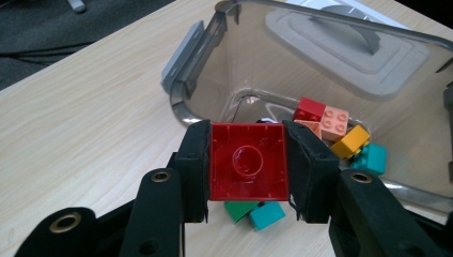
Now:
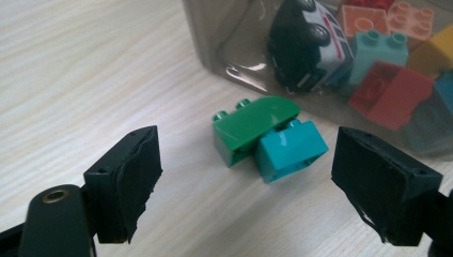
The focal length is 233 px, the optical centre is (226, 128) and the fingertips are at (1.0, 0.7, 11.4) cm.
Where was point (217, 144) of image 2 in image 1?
[226, 211]
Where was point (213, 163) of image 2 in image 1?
[225, 222]
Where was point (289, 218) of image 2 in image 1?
[269, 252]
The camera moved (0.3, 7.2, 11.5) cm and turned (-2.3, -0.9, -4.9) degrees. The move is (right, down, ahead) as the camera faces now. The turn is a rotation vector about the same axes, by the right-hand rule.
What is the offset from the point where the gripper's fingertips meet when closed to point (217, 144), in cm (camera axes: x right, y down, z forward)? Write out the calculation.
Match in image 1: (226, 211)
Lens distortion: small
With the camera's turn undone = (226, 211) rotated by (2.3, 0.9, 4.9) degrees = (223, 200)
Disparity in y = 200 - 144 = 56 px
Pixels from centre = 200 - 128 = 72 px
Depth = (focal length * move down - pixels from centre * move ahead) / disparity = (233 * 7.2 - 72 * 11.5) / 56 = (1677.6 - 828) / 56 = 849.6 / 56 = 15.2 cm
Right of the camera = (x - centre x) * depth / focal length = (217 - 226) * 15.2 / 233 = -0.6 cm
Down from the camera = (y - centre y) * depth / focal length = (144 - 128) * 15.2 / 233 = 1.0 cm
Offset = (right, down, depth) - fingertips = (-0.6, 1.0, 15.2) - (1.0, 0.7, 11.4) = (-1.6, 0.3, 3.8) cm
Would the fingertips close on that exact spot? no
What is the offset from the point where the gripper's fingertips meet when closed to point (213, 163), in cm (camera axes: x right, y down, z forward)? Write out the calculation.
Match in image 1: (225, 222)
Lens distortion: small
With the camera's turn undone = (225, 222) rotated by (2.3, 0.9, 4.9) degrees = (221, 211)
Disparity in y = 211 - 163 = 48 px
Pixels from centre = 211 - 128 = 83 px
Depth = (focal length * move down - pixels from centre * move ahead) / disparity = (233 * 7.2 - 83 * 11.5) / 48 = (1677.6 - 954.5) / 48 = 723.1 / 48 = 15.1 cm
Right of the camera = (x - centre x) * depth / focal length = (213 - 226) * 15.1 / 233 = -0.8 cm
Down from the camera = (y - centre y) * depth / focal length = (163 - 128) * 15.1 / 233 = 2.3 cm
Offset = (right, down, depth) - fingertips = (-0.8, 2.3, 15.1) - (1.0, 0.7, 11.4) = (-1.8, 1.6, 3.7) cm
Would the fingertips close on that exact spot? no
